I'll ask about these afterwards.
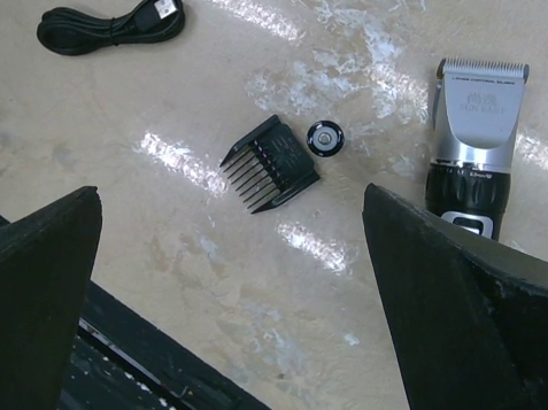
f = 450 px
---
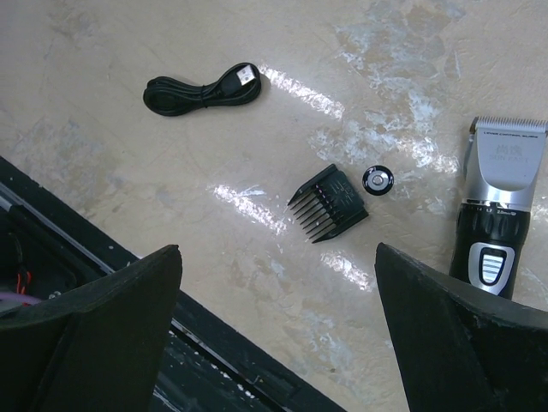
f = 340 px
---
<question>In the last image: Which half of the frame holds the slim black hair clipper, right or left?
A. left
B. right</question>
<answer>B</answer>
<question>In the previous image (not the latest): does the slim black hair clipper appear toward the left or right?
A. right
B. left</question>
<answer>A</answer>
